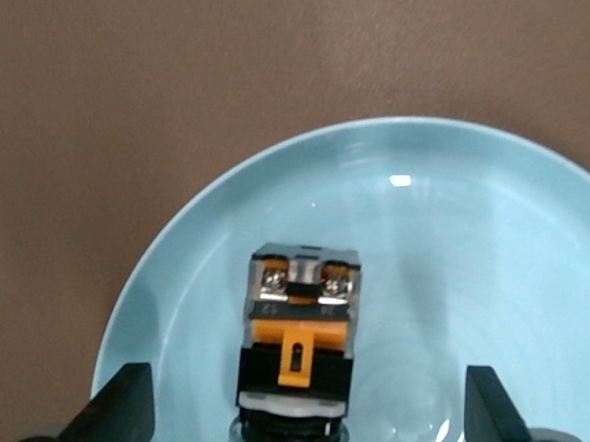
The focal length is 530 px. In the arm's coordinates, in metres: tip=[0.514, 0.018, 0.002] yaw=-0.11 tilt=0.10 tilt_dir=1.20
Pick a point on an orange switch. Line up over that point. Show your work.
Orange switch: at (297, 367)
Going straight down, the gripper lands at: (309, 395)
Error right in the picture ≈ -0.001 m
Error up in the picture ≈ 0.017 m
Picture right, in the arm's axes = (cos(yaw), sin(yaw)) = (cos(-0.11), sin(-0.11)) = (0.994, -0.110)
Picture up, in the arm's axes = (-sin(yaw), cos(yaw)) = (0.110, 0.994)
Move = error right · picture right + error up · picture up = -0.001 · (0.994, -0.110) + 0.017 · (0.110, 0.994) = (0.001, 0.017) m
New position = tip + move = (0.514, 0.018) + (0.001, 0.017) = (0.515, 0.035) m
Distance to move = √(0.001² + 0.017²) = 0.017 m
Lined up to begin with (within 0.02 m)? 0.017 < 0.02, so yes
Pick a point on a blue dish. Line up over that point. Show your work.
Blue dish: at (559, 271)
Going straight down, the gripper lands at: (309, 395)
Error right in the picture ≈ 0.080 m
Error up in the picture ≈ 0.036 m
Picture right, in the arm's axes = (cos(yaw), sin(yaw)) = (cos(-0.11), sin(-0.11)) = (0.994, -0.110)
Picture up, in the arm's axes = (-sin(yaw), cos(yaw)) = (0.110, 0.994)
Move = error right · picture right + error up · picture up = 0.080 · (0.994, -0.110) + 0.036 · (0.110, 0.994) = (0.083, 0.027) m
New position = tip + move = (0.514, 0.018) + (0.083, 0.027) = (0.597, 0.045) m
Distance to move = √(0.083² + 0.027²) = 0.087 m
Lined up to begin with (within 0.02 m)? 0.087 ≥ 0.02, so no
